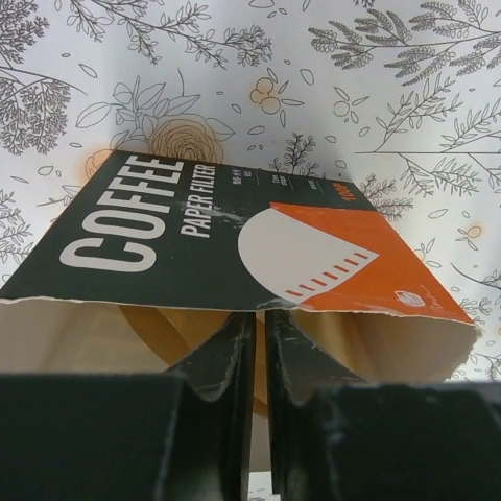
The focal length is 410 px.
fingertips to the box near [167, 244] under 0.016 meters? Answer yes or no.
No.
